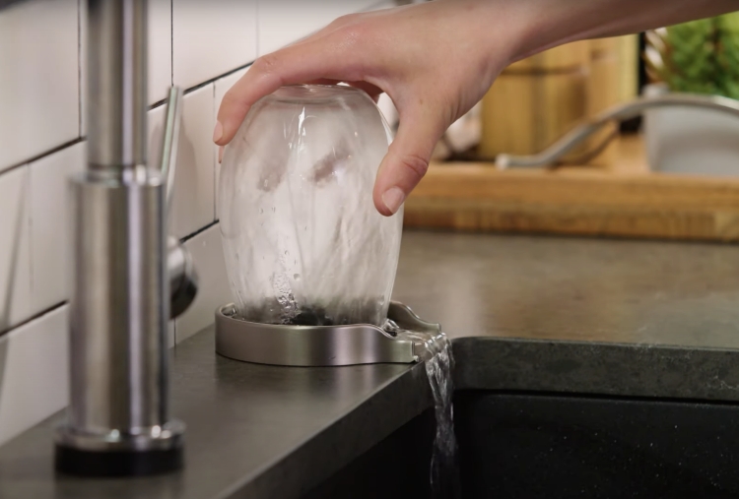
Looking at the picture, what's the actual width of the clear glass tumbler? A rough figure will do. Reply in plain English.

Close to 94 millimetres.

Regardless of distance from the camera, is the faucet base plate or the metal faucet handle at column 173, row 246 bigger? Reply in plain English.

It's the metal faucet handle.

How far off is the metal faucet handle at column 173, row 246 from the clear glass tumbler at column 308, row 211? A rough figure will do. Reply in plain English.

My estimate is 132 millimetres.

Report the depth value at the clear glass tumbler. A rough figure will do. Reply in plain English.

I'd estimate 877 millimetres.

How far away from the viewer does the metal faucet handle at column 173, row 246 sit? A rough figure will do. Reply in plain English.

I'd estimate 758 millimetres.

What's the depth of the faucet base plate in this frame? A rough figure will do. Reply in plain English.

I'd estimate 723 millimetres.

